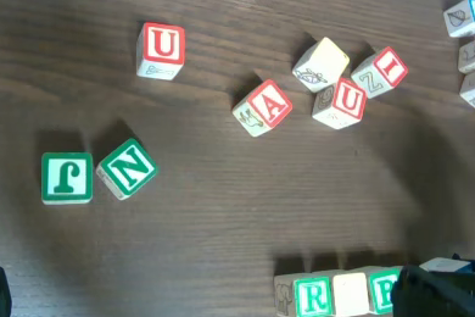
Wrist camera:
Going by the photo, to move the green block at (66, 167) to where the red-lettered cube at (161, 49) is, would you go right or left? Right.
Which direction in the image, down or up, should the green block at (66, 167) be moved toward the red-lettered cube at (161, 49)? Up.
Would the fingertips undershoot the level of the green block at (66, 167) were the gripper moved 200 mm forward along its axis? No.
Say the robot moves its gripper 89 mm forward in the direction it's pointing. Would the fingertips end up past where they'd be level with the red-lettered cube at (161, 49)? No.
